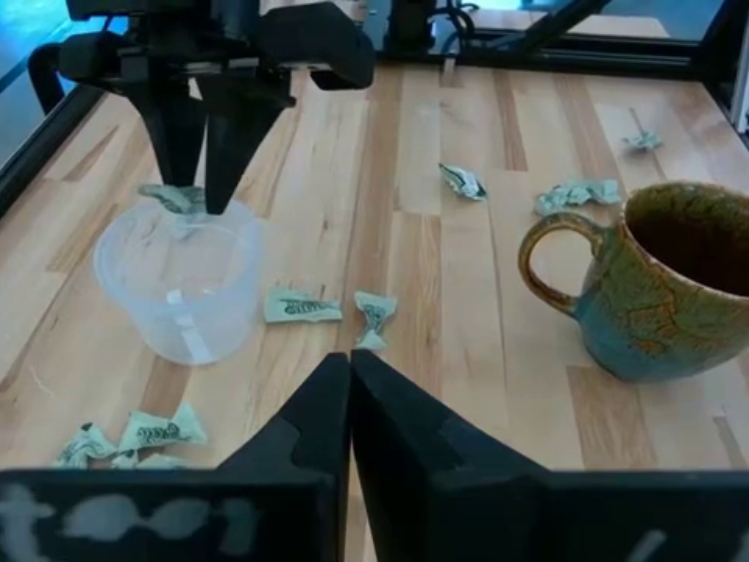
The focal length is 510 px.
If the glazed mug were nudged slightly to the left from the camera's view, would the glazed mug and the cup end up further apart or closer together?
closer together
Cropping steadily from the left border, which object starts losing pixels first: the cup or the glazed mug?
the cup
